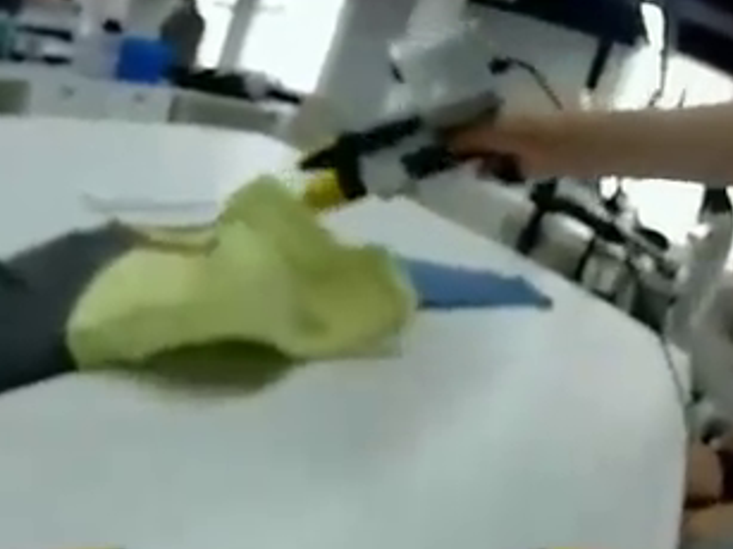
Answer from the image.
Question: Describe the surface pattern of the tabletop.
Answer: Plain, with no pattern

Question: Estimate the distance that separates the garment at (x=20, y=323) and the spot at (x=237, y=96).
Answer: ~286.1 cm

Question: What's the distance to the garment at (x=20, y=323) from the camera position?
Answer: ~24.1 cm

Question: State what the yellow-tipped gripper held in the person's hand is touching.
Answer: It is touching the top of a yellow-green piece of fabric.

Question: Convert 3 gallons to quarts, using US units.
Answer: 12 quarts

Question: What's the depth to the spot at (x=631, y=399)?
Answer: ~46.3 cm

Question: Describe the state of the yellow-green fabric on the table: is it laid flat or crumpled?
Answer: Crumpled

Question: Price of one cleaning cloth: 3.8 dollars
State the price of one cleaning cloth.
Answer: One cleaning cloth costs 3.8 dollars.

